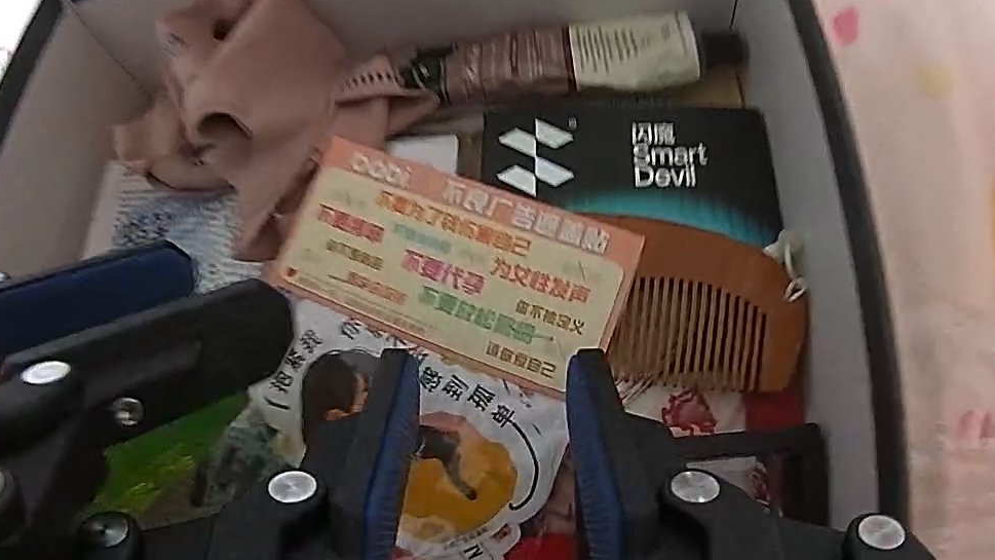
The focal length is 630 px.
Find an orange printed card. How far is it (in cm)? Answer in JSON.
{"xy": [501, 281], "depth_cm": 19.1}
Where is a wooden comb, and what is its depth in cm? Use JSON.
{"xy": [706, 318], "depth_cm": 17.9}
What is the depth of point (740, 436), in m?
0.157
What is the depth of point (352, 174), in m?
0.210
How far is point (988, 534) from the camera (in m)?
0.148
